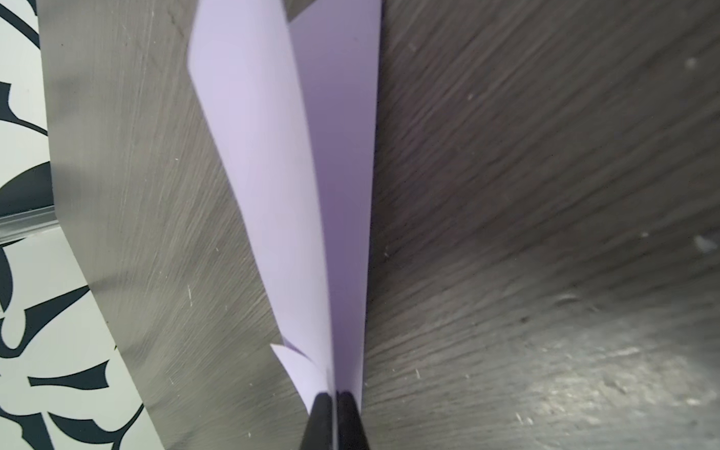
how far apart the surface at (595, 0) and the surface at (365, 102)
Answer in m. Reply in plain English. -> A straight line from the surface at (595, 0) to the surface at (365, 102) would be 0.062 m long.
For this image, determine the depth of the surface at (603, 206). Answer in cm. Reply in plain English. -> The range from the camera to the surface at (603, 206) is 8.5 cm.
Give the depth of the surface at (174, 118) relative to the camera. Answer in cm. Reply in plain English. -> Relative to the camera, the surface at (174, 118) sits at a depth of 20.7 cm.
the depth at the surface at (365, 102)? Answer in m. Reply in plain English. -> The surface at (365, 102) appears at a camera distance of 0.113 m.
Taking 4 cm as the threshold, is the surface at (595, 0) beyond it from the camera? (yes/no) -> yes
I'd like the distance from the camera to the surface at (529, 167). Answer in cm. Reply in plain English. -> Along the camera's viewing axis, the surface at (529, 167) is 9.2 cm out.
